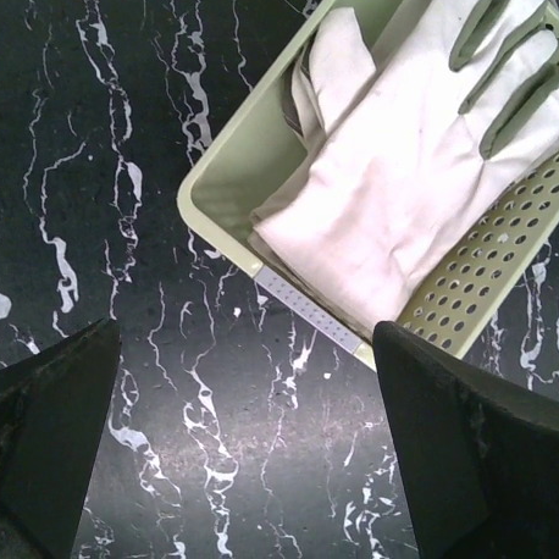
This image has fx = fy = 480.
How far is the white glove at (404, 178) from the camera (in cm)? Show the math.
Physical span ≈ 23.0 cm
Edge pixels: (311, 287), (524, 40)
Span in the image = √((524 − 311)² + (287 − 40)²) = 326 px
Distance = focal length × physical span ÷ span in the image = 480 × 23.0 ÷ 326 = 33.9 cm
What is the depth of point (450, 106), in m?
0.334
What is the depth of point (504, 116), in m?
0.341
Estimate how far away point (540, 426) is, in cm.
6.7
